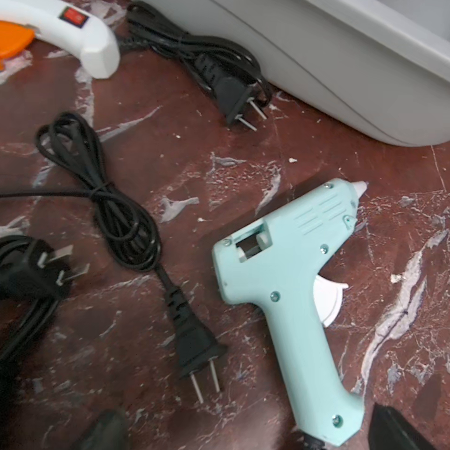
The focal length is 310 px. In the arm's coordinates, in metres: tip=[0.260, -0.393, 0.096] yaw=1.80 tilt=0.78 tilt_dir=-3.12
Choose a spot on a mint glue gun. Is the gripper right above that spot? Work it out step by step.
Mint glue gun: pixel (285, 274)
Spot straight below the gripper: (217, 386)
Error right in the picture ≈ 0.032 m
Error up in the picture ≈ 0.054 m
Picture right, in the arm's axes = (cos(yaw), sin(yaw)) = (cos(1.80), sin(1.80)) = (-0.227, 0.974)
Picture up, in the arm's axes = (-sin(yaw), cos(yaw)) = (-0.974, -0.227)
Move = error right × picture right + error up × picture up = 0.032 × (-0.227, 0.974) + 0.054 × (-0.974, -0.227) = (-0.060, 0.019) m
Target = tip + move = (0.260, -0.393) + (-0.060, 0.019) = (0.200, -0.374) m
Length of the move = √((-0.060)² + 0.019²) = 0.063 m
Lined up (within 0.02 m)? 0.063 ≥ 0.02, so no
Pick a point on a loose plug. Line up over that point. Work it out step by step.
Loose plug: pixel (196, 351)
Spot straight below the gripper: (217, 386)
Error right in the picture ≈ -0.013 m
Error up in the picture ≈ 0.017 m
Picture right, in the arm's axes = (cos(yaw), sin(yaw)) = (cos(1.80), sin(1.80)) = (-0.227, 0.974)
Picture up, in the arm's axes = (-sin(yaw), cos(yaw)) = (-0.974, -0.227)
Move = error right × picture right + error up × picture up = -0.013 × (-0.227, 0.974) + 0.017 × (-0.974, -0.227) = (-0.014, -0.017) m
Target = tip + move = (0.260, -0.393) + (-0.014, -0.017) = (0.246, -0.410) m
Length of the move = √((-0.014)² + (-0.017)²) = 0.022 m
Lined up to begin with (within 0.02 m)? 0.022 ≥ 0.02, so no
